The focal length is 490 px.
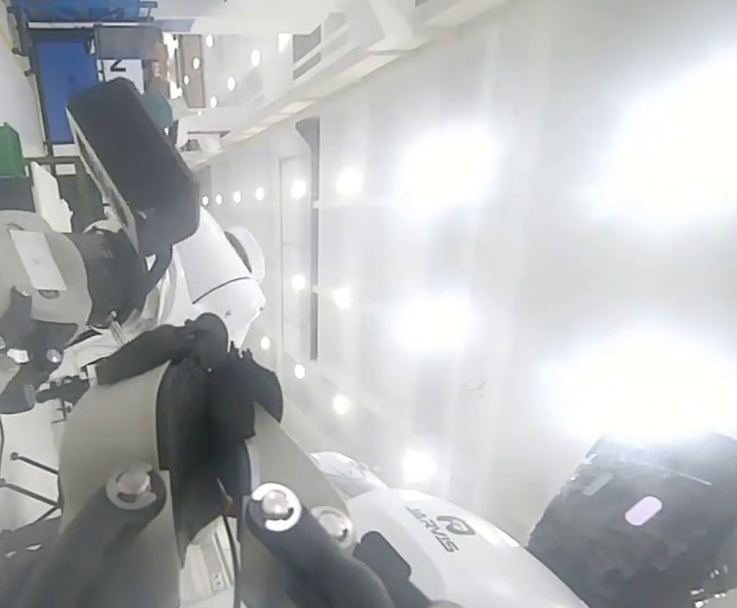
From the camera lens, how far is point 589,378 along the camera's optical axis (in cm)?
320.5

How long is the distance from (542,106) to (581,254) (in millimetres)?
913

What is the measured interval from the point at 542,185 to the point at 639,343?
1071 millimetres

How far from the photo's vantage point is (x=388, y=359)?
536.2cm

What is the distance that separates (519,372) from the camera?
3.754 metres

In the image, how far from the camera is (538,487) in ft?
12.392

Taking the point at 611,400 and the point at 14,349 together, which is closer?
the point at 14,349

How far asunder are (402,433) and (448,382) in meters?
1.075

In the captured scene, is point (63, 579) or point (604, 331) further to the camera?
point (604, 331)

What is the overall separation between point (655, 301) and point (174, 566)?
124.56 inches

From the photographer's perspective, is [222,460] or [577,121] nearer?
[222,460]

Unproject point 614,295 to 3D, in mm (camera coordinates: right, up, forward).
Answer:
(1186, -5, 3119)

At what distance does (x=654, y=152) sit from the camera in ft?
9.315

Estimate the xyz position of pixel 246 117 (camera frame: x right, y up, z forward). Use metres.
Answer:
(-1.648, 2.356, 6.611)

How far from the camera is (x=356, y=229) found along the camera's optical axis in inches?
220.71

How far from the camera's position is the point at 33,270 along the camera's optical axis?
0.662 ft

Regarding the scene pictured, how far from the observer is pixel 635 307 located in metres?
3.037

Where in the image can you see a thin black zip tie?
(237, 579)
